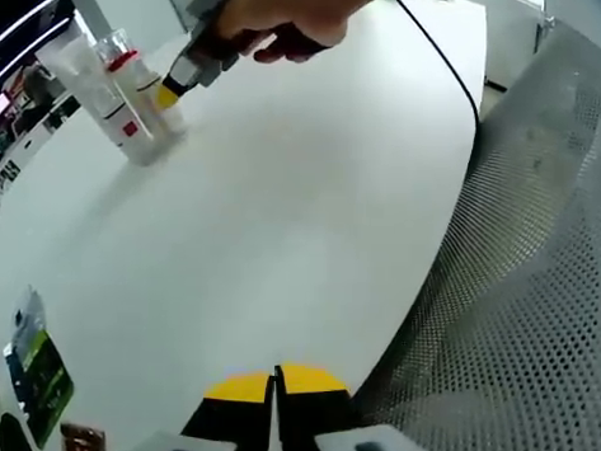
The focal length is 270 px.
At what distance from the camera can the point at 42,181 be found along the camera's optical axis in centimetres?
38.8

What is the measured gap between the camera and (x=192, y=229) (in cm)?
20.4

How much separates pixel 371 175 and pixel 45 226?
1.481 feet

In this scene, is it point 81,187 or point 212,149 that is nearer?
point 212,149

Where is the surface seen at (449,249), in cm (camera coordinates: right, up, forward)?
(10.2, -1.5, 16.3)

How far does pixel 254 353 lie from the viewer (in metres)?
0.14

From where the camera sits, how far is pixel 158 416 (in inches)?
4.77

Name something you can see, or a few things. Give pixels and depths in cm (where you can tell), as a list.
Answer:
- tabletop (277, 219): 19.4 cm
- green packet (42, 371)

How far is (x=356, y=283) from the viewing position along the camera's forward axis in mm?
157

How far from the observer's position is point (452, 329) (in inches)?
5.17

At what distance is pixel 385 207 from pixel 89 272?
0.27m

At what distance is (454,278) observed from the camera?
0.15 metres

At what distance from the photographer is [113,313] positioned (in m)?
0.17

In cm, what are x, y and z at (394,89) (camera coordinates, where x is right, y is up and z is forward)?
(11.6, 16.2, 27.7)

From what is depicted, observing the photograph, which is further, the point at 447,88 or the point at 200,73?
the point at 447,88

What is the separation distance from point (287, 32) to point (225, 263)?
20.3 centimetres

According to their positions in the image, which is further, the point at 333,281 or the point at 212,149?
the point at 212,149

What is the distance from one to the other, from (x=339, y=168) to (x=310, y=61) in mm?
257
